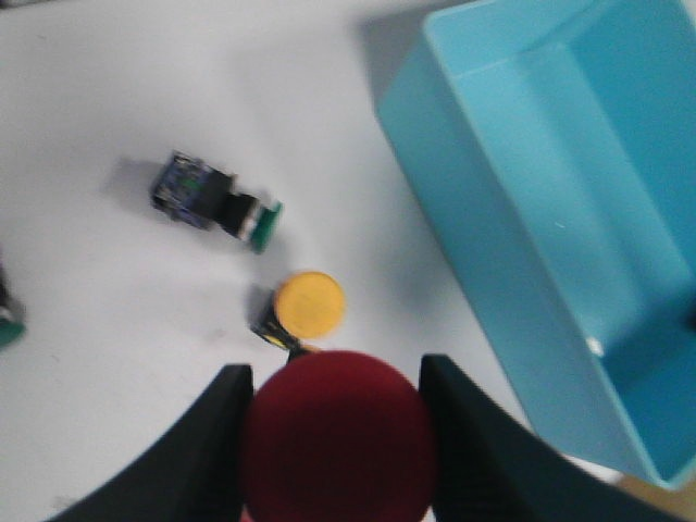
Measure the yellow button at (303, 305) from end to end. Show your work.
Real size ≈ 3.8 cm
Edge pixels: (274, 305), (344, 305)
Size in the image = 344 − 274 = 70 px
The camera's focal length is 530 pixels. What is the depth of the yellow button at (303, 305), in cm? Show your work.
Distance from the camera = focal length × real size ÷ size in the image = 530 × 3.8 ÷ 70 = 28.8 cm
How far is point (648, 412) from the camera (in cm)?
39.3
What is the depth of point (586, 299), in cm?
44.7
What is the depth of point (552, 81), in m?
0.482
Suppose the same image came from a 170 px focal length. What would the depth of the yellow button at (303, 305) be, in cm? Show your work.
Distance from the camera = focal length × real size ÷ size in the image = 170 × 3.8 ÷ 70 = 9.2 cm
